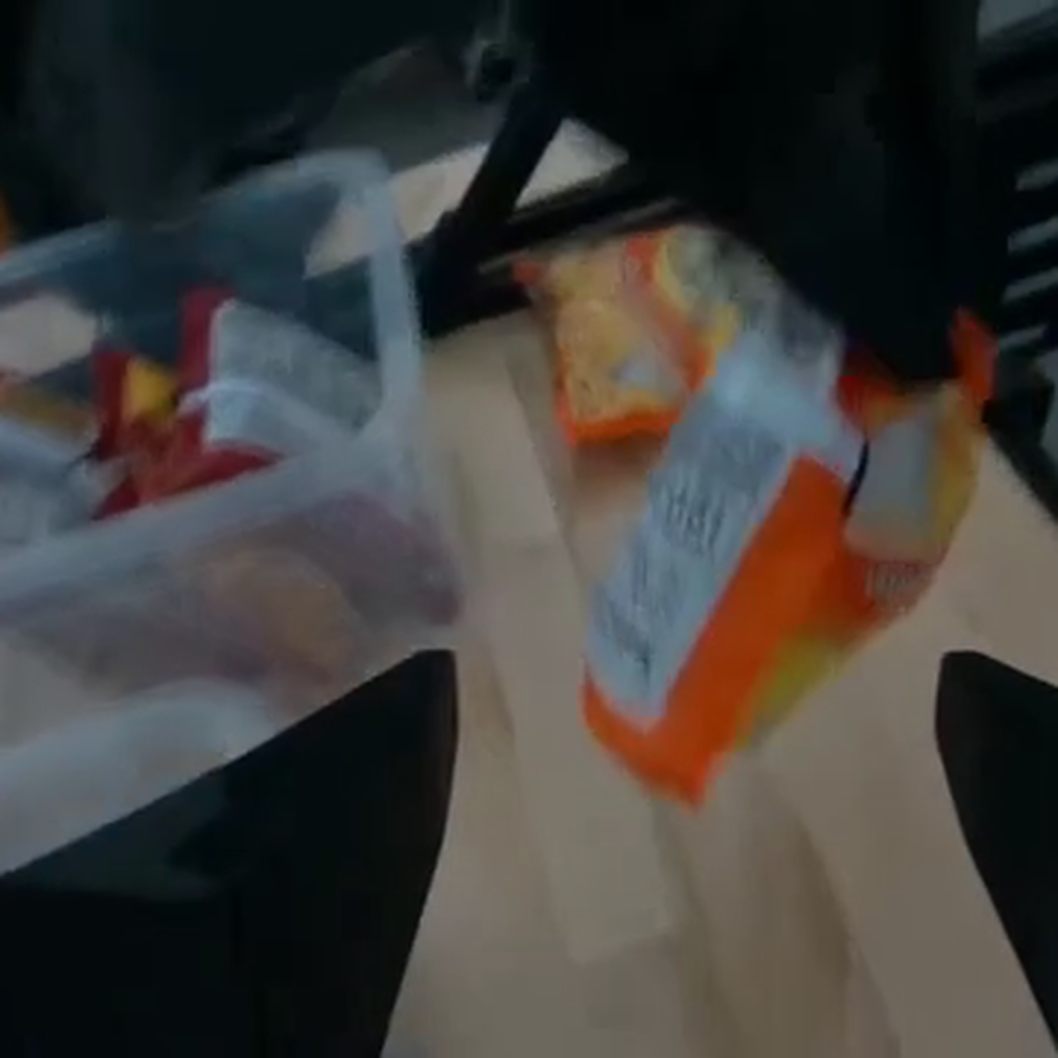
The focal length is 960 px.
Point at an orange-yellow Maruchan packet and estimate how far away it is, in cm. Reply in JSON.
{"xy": [756, 583], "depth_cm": 16.7}
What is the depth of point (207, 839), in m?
0.063
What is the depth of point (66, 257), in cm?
40.5
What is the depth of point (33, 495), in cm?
36.5
